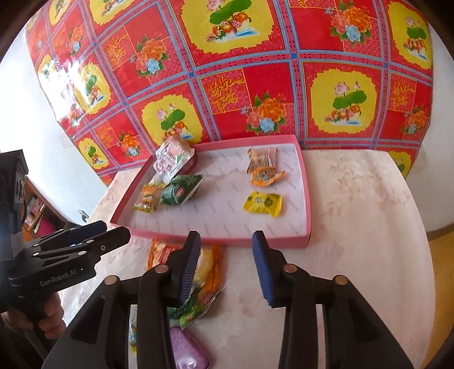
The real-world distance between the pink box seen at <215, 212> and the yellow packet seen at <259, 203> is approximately 6 cm.
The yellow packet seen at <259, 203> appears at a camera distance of 20 cm.
